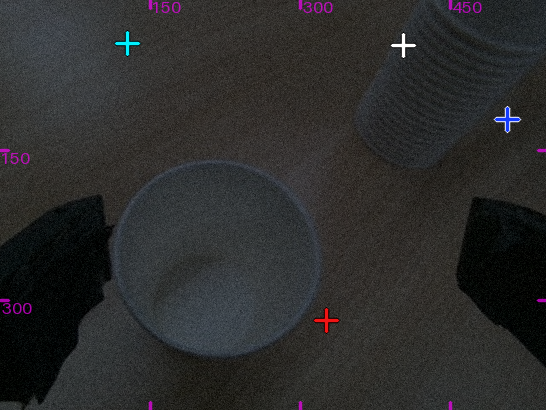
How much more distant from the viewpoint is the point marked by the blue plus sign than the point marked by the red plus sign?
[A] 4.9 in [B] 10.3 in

A

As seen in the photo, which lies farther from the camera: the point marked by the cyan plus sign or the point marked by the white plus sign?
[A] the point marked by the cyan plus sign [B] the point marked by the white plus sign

A

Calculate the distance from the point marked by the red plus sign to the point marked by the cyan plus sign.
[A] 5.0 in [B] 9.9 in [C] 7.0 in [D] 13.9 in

B

